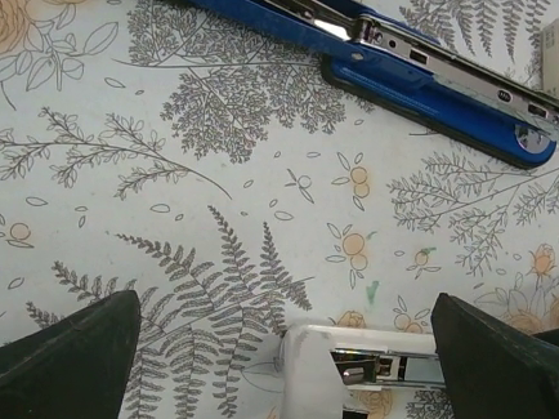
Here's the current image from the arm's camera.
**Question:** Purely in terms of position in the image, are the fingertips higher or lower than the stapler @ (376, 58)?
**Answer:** Lower.

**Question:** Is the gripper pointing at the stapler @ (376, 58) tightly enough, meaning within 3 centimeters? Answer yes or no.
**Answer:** no

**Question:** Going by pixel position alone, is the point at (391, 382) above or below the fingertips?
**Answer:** Below.

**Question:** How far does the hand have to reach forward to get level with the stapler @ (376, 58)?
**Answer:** 14.5 centimeters.

